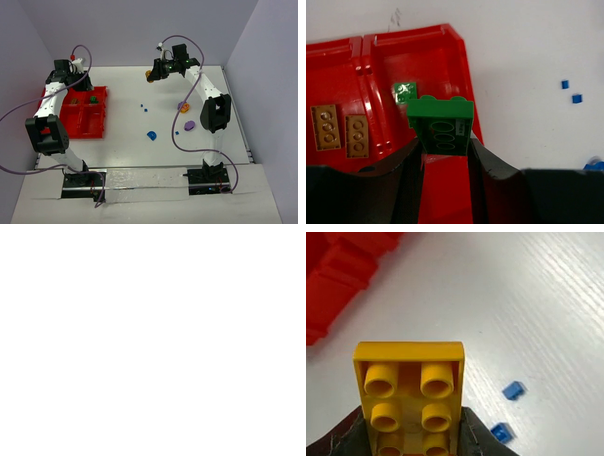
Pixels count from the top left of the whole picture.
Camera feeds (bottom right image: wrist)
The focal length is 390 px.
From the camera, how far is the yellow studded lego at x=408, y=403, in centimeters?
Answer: roughly 11.7 cm
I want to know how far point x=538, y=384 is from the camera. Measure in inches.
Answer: roughly 13.5 in
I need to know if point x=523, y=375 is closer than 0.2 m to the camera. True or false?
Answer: false
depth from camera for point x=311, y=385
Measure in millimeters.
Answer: roughly 498 mm
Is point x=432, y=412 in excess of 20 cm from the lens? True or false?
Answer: false
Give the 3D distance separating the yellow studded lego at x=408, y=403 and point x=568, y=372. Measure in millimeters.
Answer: roughly 242 mm
